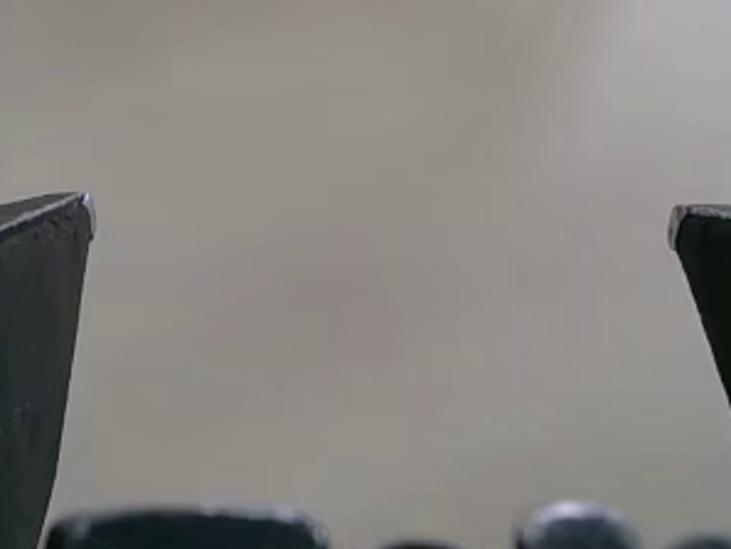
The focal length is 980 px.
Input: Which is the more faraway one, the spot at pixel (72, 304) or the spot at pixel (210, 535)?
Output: The spot at pixel (72, 304) is further.
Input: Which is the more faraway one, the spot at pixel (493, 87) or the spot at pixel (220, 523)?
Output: The spot at pixel (493, 87) is further.
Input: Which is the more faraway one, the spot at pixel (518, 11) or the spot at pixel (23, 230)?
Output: The spot at pixel (518, 11) is further.
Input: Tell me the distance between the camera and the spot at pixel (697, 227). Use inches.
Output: I'd estimate 3.9 in.
